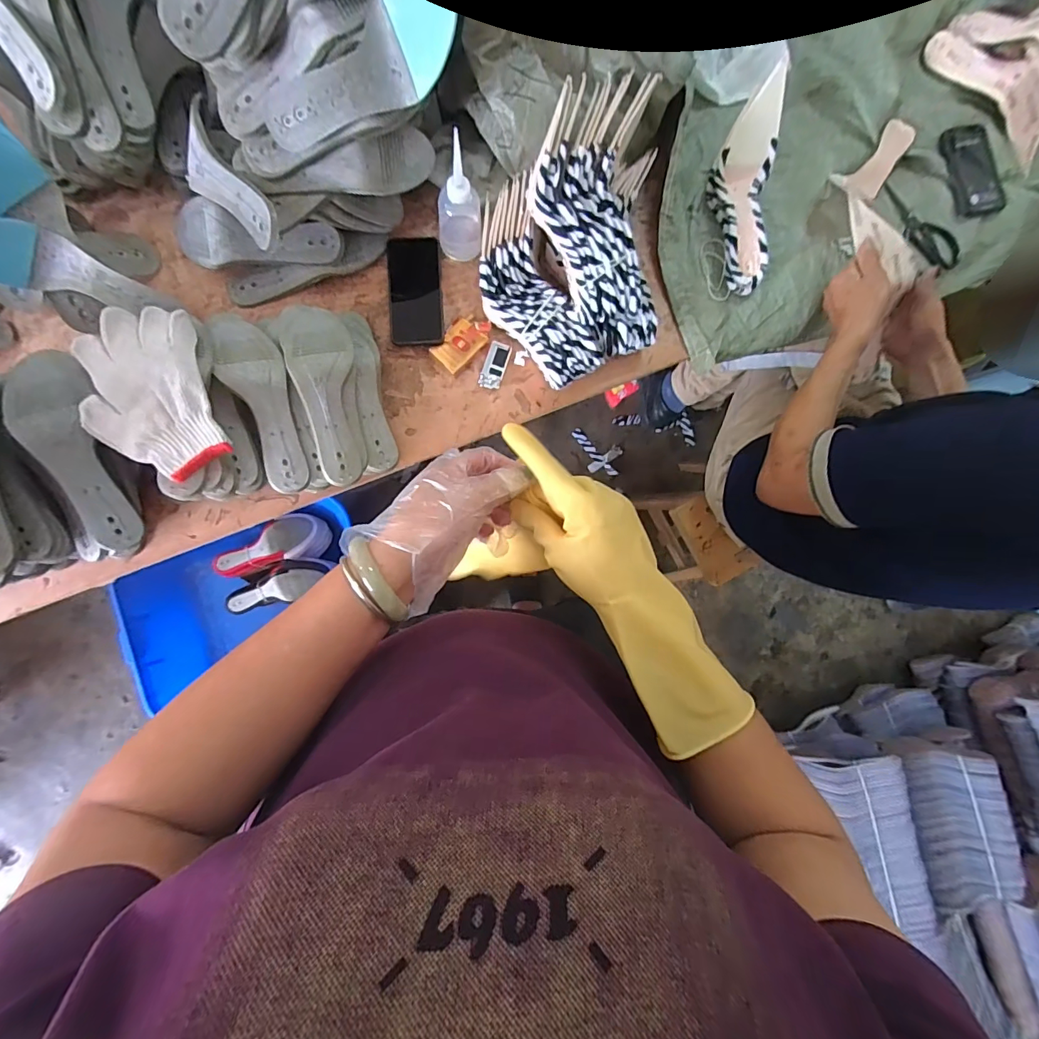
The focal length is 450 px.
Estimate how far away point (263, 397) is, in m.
0.568
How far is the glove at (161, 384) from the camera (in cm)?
53.2
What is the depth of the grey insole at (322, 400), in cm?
59.7
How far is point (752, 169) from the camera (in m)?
0.614
